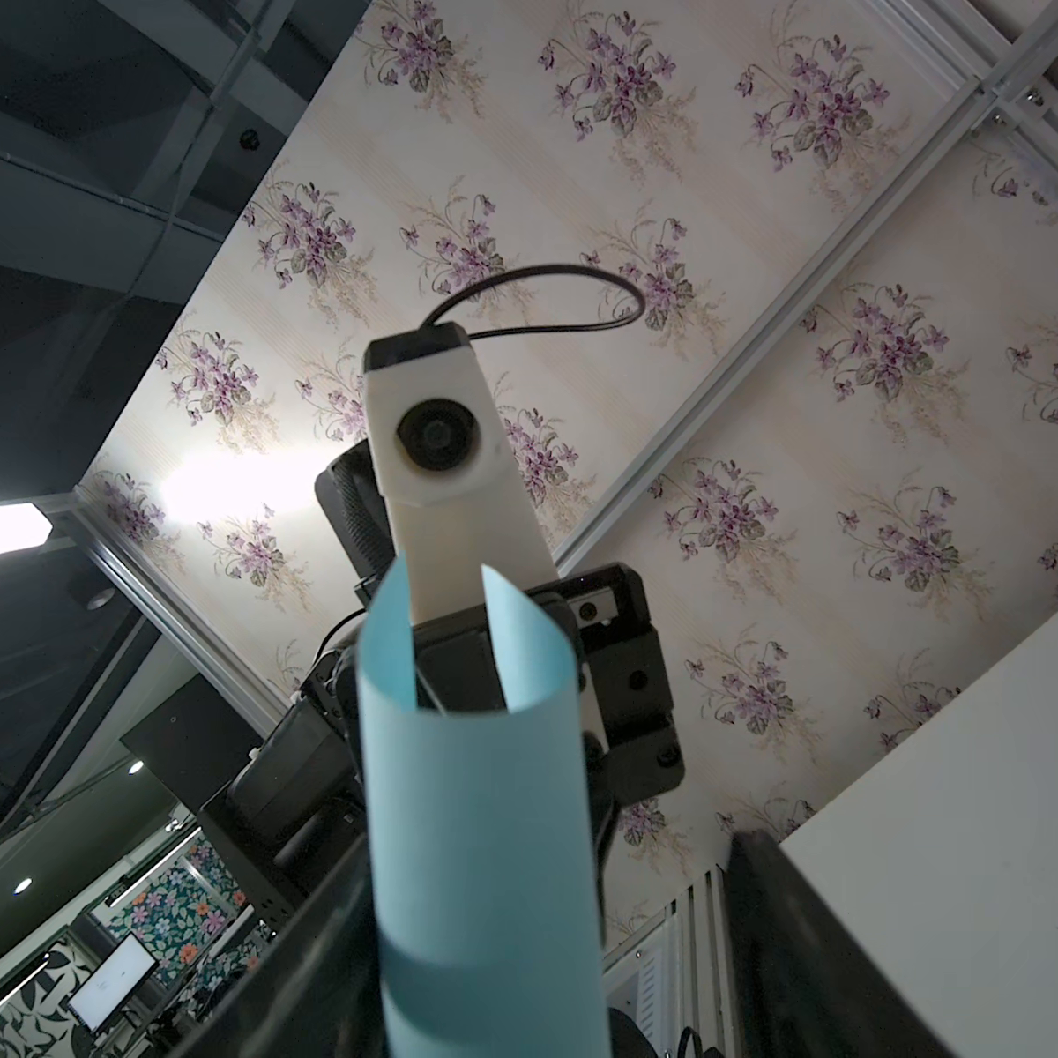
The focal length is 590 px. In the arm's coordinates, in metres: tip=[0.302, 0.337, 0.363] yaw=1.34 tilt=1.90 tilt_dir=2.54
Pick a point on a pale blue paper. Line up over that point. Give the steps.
Pale blue paper: pixel (456, 1011)
Spot straight below the gripper: below the image
Gap right in the image: about -0.012 m
Gap up in the image: about -0.025 m (measured in the arm's xy plane; from this camera angle, the point appears above the landing spot)
Image right, in the arm's axes = (cos(yaw), sin(yaw)) = (cos(1.34), sin(1.34)) = (0.229, 0.973)
Image up, in the arm's axes = (-sin(yaw), cos(yaw)) = (-0.973, 0.229)
Move = gap right * image right + gap up * image up = -0.012 * (0.229, 0.973) + (-0.025) * (-0.973, 0.229) = (0.022, -0.017) m
New position = tip + move = (0.302, 0.337) + (0.022, -0.017) = (0.324, 0.320) m
Distance to move = sqrt(0.022^2 + (-0.017)^2) = 0.028 m
Lined up already (within 0.02 m)? 0.028 >= 0.02, so no
